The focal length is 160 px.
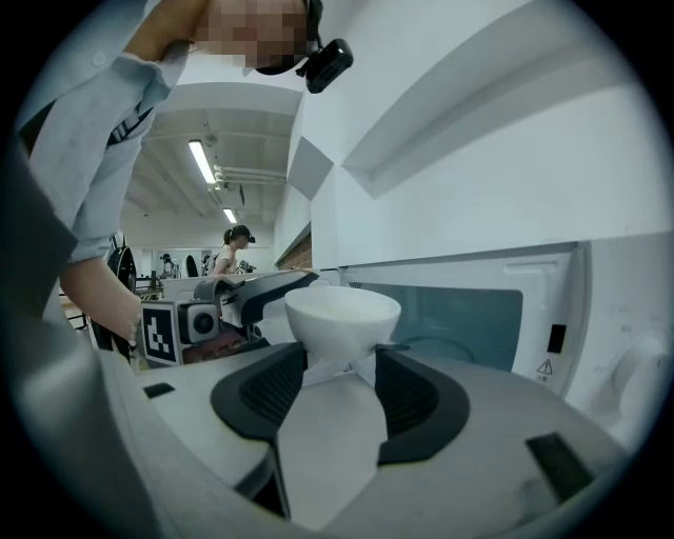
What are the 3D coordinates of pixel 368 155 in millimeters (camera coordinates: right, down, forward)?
(121, -446, 557)

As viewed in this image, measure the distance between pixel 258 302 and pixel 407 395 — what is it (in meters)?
0.156

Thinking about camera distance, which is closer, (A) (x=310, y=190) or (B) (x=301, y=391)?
(B) (x=301, y=391)

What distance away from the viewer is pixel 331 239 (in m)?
0.651

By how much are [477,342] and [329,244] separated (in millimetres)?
602

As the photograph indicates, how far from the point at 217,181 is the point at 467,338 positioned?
363.0cm

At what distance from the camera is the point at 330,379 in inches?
11.73

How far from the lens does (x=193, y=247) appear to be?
13.719 ft

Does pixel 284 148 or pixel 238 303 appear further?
pixel 284 148

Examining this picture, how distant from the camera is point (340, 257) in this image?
1.934 feet

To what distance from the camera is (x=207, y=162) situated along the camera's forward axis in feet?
5.985

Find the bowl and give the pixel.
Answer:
(342, 313)

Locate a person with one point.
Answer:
(241, 243)

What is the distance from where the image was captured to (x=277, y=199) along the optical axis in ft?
11.918

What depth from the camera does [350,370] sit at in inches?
12.58

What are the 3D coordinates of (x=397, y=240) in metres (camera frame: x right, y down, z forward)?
(0.221, -0.096, 0.564)

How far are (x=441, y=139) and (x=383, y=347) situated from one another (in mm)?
582

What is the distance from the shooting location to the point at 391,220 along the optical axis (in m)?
0.591

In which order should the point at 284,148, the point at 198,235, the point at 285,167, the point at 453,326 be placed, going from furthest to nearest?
the point at 198,235
the point at 285,167
the point at 284,148
the point at 453,326
